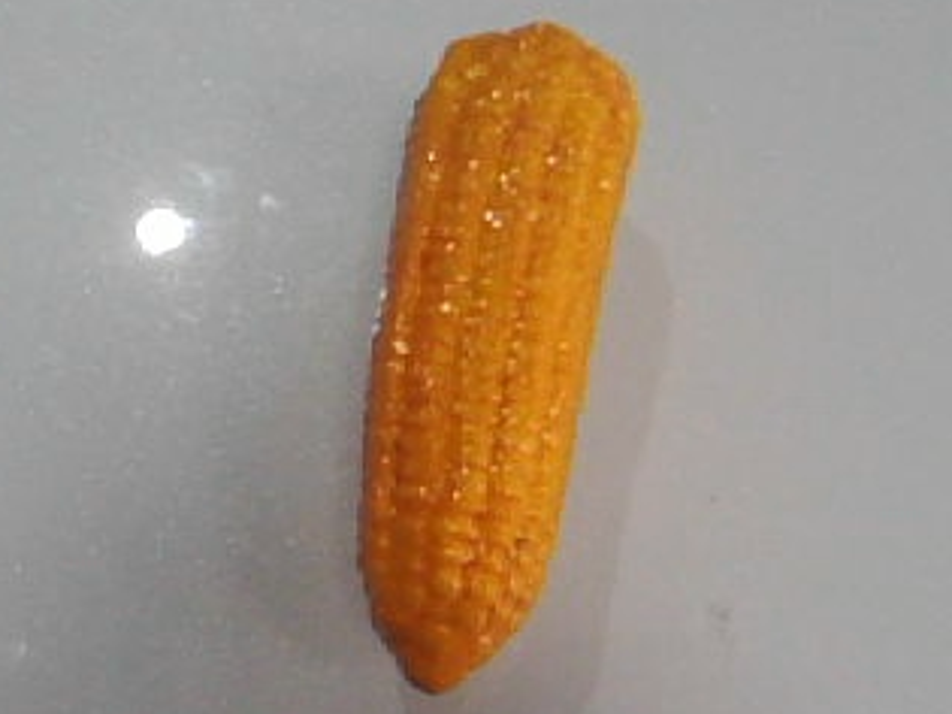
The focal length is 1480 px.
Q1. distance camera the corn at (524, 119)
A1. 290 mm

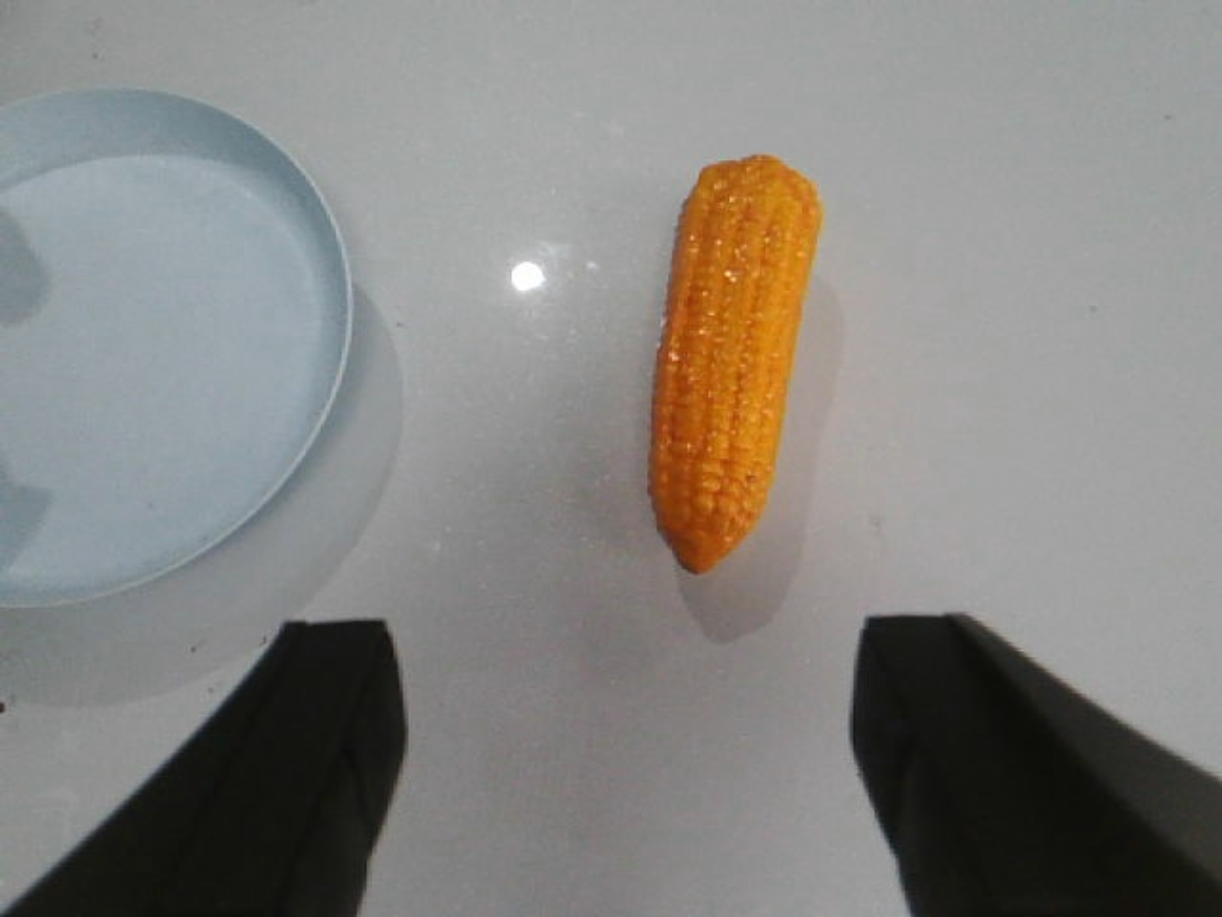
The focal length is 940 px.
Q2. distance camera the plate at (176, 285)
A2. 358 mm

